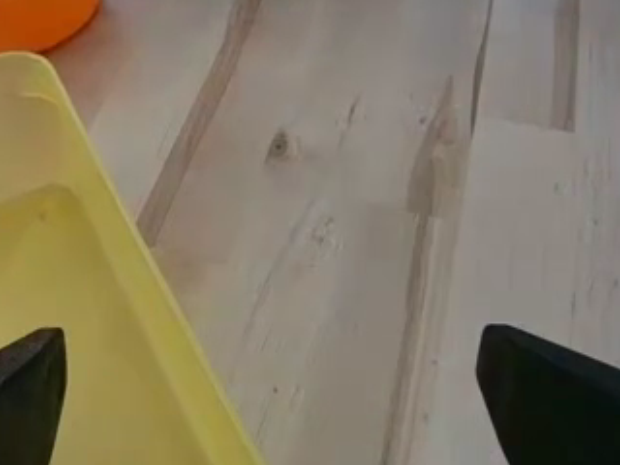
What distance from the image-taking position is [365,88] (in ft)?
1.038

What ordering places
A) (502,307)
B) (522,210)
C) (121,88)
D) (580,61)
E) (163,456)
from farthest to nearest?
(580,61)
(121,88)
(522,210)
(502,307)
(163,456)

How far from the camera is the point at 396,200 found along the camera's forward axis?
279 millimetres

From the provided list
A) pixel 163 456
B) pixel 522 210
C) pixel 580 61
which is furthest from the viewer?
pixel 580 61

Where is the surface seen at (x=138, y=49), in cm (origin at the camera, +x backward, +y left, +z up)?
(-32.6, 9.2, 9.7)

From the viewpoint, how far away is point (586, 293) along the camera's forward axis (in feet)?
0.849

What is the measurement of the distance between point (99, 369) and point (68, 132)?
0.091 meters

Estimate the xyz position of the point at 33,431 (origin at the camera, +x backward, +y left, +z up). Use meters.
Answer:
(-0.086, 0.040, -0.029)

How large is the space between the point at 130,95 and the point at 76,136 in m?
0.093

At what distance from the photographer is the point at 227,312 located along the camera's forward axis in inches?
9.60

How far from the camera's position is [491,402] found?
0.352ft

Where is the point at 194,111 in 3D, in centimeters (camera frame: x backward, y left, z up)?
(-30.3, 5.7, 5.9)

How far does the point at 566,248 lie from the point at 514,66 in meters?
0.106

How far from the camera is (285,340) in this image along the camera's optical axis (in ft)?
0.785

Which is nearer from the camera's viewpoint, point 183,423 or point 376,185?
point 183,423

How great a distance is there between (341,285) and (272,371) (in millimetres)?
45

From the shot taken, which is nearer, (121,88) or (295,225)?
(295,225)

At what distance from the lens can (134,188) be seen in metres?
0.275

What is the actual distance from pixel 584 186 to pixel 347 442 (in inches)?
6.06

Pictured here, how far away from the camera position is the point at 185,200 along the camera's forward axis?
27.3 cm

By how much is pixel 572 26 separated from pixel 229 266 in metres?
0.225

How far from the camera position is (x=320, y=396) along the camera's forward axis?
22.8 centimetres

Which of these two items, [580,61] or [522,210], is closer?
[522,210]
